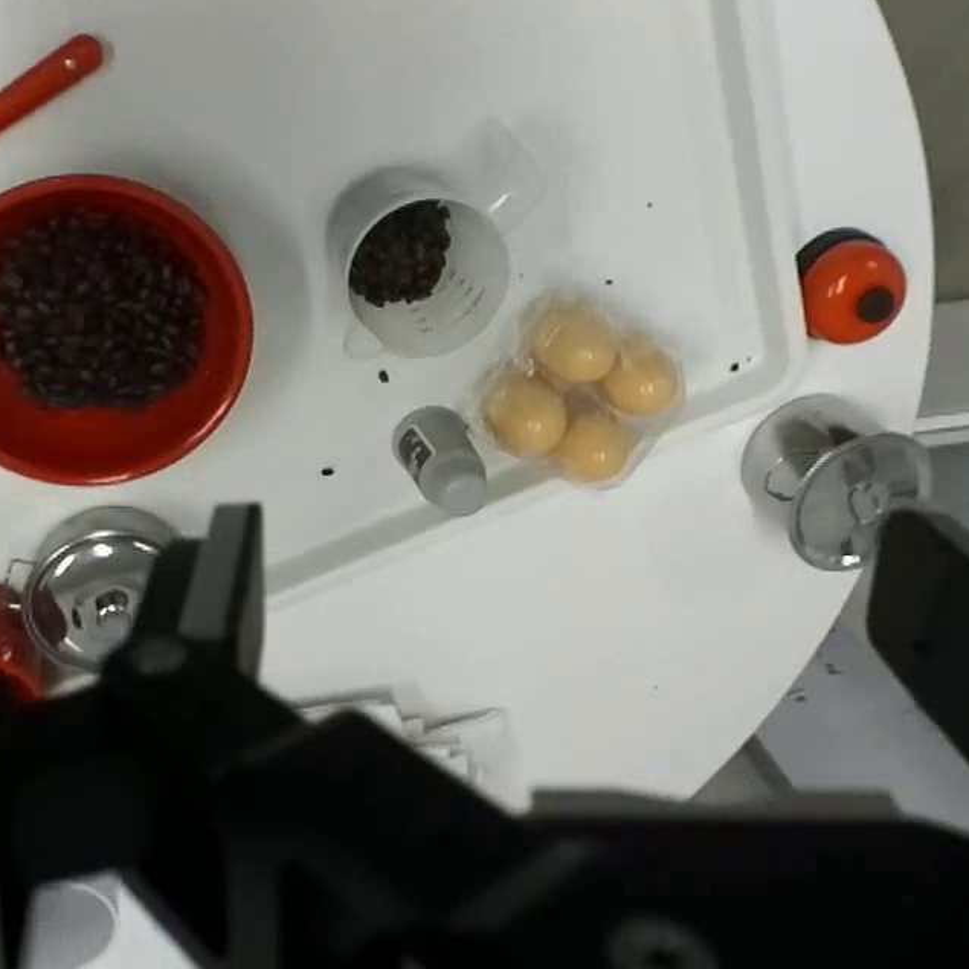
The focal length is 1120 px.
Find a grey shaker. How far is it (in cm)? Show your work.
Position in the image: (440, 463)
Edge pixels: (413, 413), (476, 508)
Apparent size = sqrt((476 - 413)^2 + (508 - 413)^2) = 114 px
Actual size: about 7.1 cm
Distance = focal length * actual size / apparent size = 1120 * 7.1 / 114 = 69.8 cm
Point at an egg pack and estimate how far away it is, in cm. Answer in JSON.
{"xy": [583, 391], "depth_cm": 67.1}
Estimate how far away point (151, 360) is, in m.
0.61
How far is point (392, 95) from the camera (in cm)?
58.7
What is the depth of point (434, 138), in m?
0.60
